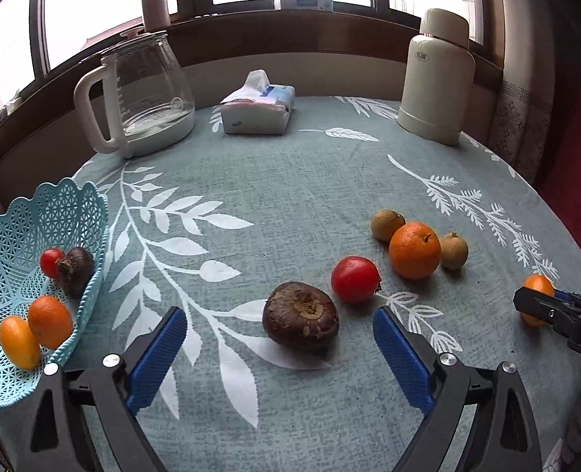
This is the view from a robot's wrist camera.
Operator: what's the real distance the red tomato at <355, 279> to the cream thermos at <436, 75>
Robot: 367 millimetres
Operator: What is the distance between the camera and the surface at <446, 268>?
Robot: 165 millimetres
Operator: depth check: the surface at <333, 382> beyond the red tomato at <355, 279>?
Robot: nope
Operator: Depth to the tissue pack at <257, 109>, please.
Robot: 302 millimetres
